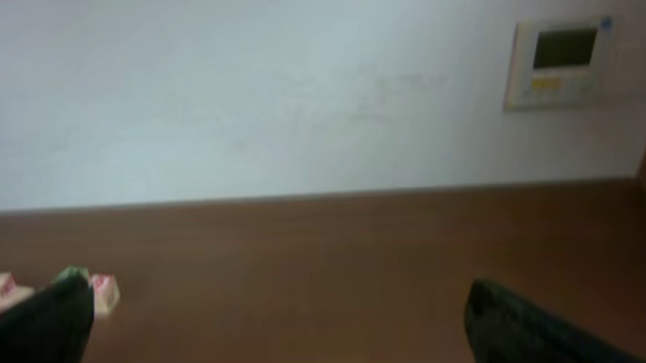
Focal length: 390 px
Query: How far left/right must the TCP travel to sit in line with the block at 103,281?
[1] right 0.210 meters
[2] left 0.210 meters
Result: [2]
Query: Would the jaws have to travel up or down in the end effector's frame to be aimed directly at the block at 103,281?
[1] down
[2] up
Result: [1]
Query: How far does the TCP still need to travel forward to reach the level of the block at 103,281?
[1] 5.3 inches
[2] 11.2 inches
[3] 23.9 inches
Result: [2]
